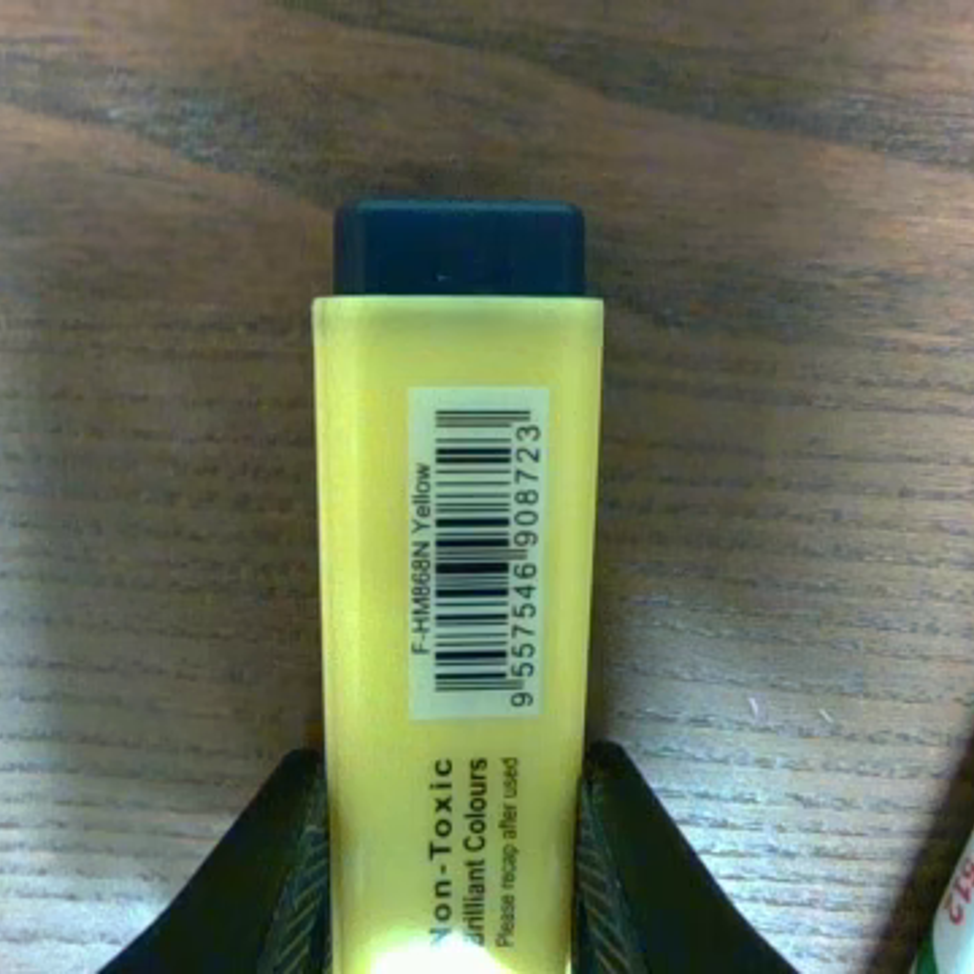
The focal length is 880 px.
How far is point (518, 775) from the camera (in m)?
0.08
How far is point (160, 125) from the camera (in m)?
0.08
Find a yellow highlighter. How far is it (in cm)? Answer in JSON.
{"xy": [458, 320], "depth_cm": 7.4}
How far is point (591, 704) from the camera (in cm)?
9.7
